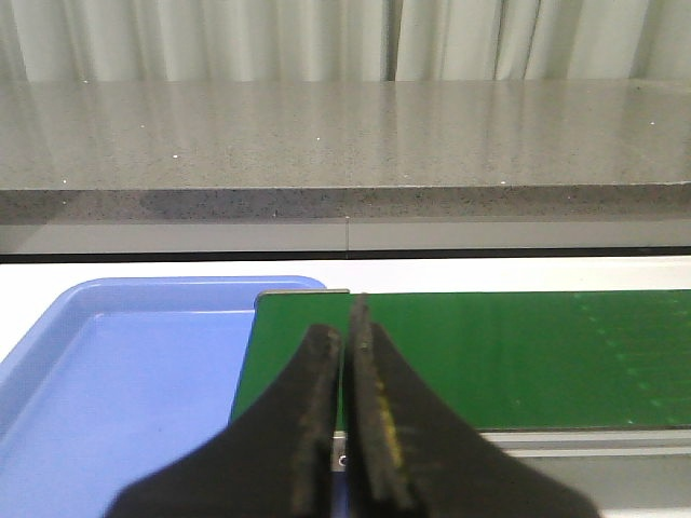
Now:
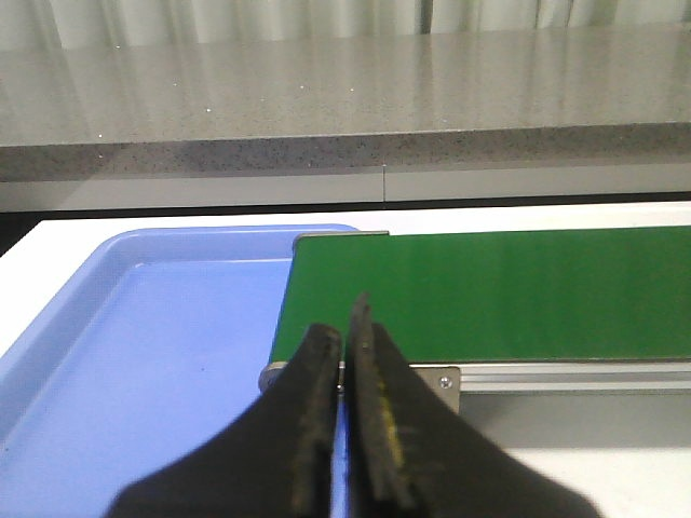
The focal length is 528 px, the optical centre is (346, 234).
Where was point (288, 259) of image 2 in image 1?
[250, 312]
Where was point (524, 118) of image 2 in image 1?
[479, 175]
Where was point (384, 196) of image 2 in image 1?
[347, 245]
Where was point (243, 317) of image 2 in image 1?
[203, 373]
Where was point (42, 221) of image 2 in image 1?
[0, 265]
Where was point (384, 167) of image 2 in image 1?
[347, 219]
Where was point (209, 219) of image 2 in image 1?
[173, 266]
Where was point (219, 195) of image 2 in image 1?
[184, 242]
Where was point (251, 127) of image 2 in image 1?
[217, 176]
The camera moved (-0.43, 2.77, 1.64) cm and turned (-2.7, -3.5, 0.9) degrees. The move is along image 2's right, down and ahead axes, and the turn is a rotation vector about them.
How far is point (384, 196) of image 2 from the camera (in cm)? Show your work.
In image 1: (347, 245)
Lens distortion: small
Without the rotation = (347, 245) rotated by (2.7, 3.5, -0.9) degrees = (379, 220)
Parallax in y = 220 − 196 = 24 px
Pixels from centre = 220 − 234 = -14 px
Depth = (focal length × move down − pixels from centre × move ahead) / parallax = (528 × 2.77 − (-14) × 1.64) / 24 = (1462.56 − (-22.96)) / 24 = 1485.52 / 24 = 61.9 cm
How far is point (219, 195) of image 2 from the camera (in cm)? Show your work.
In image 1: (184, 242)
Lens distortion: small
Without the rotation = (184, 242) rotated by (2.7, 3.5, -0.9) degrees = (219, 219)
Parallax in y = 219 − 195 = 24 px
Pixels from centre = 219 − 234 = -15 px
Depth = (focal length × move down − pixels from centre × move ahead) / parallax = (528 × 2.77 − (-15) × 1.64) / 24 = (1462.56 − (-24.6)) / 24 = 1487.16 / 24 = 62.0 cm
